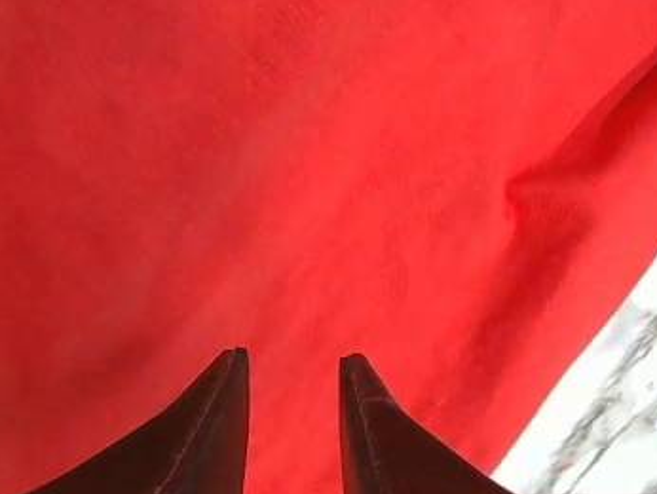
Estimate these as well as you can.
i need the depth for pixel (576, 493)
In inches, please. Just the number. 12.1
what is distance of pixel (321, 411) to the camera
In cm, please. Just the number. 22.0
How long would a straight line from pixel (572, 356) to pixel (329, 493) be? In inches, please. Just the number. 3.8
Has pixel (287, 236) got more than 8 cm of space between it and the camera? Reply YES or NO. YES
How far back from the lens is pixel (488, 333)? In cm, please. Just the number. 24.0
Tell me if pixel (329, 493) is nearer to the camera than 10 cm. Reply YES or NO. NO
